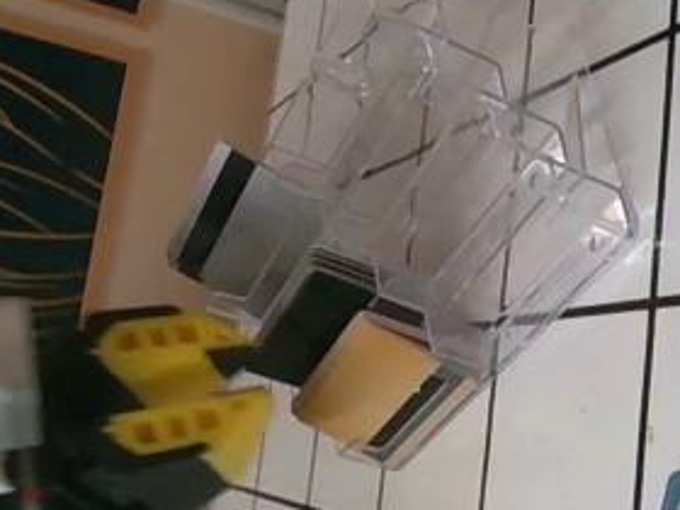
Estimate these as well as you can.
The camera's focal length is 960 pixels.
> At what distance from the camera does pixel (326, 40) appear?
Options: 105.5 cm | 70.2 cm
70.2 cm
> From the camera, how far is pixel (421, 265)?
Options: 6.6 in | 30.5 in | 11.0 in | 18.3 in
18.3 in
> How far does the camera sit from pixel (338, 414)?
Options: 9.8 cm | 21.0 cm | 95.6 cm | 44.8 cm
44.8 cm
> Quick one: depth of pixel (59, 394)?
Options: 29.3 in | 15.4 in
15.4 in
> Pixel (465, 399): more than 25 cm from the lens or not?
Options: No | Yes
Yes
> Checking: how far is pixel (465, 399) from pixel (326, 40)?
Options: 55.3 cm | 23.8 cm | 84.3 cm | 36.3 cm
36.3 cm
